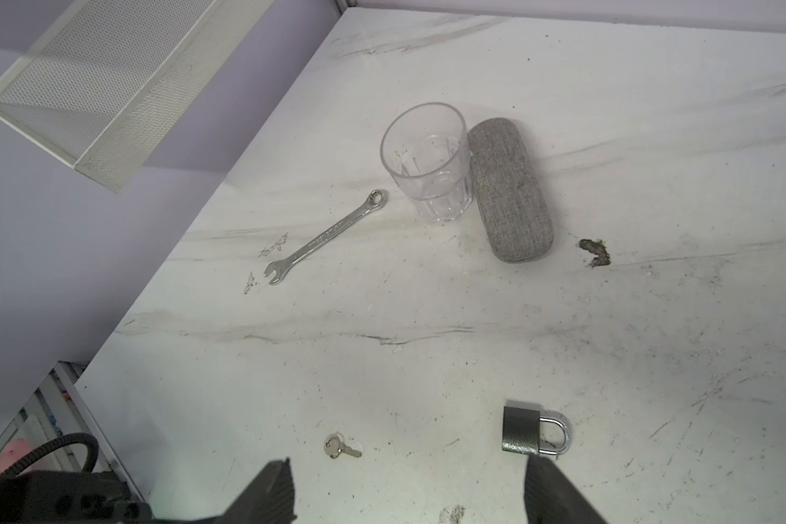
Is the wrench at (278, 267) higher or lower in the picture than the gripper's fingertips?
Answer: higher
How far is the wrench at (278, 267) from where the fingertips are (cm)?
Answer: 38.8
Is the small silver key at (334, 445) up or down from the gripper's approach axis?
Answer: down
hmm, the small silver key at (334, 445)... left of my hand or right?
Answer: left
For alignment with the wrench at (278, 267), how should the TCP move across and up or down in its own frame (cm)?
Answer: left: 15.3; down: 10.8
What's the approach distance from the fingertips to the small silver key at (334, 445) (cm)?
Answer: 17.4
